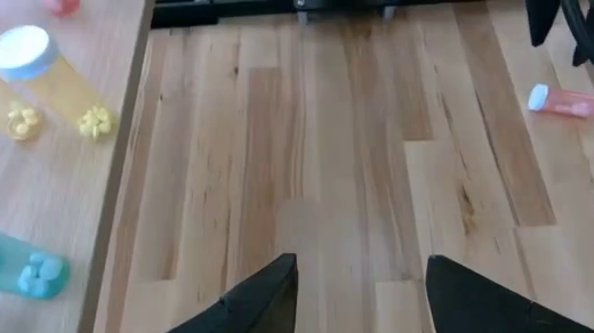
Query: If the pink bottle located at (553, 100) and the white cap located at (22, 51) traded places, would the white cap located at (22, 51) end up to the right or left of the pink bottle located at (553, 100)?
Result: Right.
Query: If this photo were mirrored by mistake, on which side of the white cap located at (22, 51) would the pink bottle located at (553, 100) appear, right or left?
Result: Left.
Query: First claim: the pink bottle located at (553, 100) is closer to the camera than the white cap located at (22, 51). Second claim: the white cap located at (22, 51) is closer to the camera than the pink bottle located at (553, 100). Which should be rejected, the second claim or the first claim?
Result: The first claim.
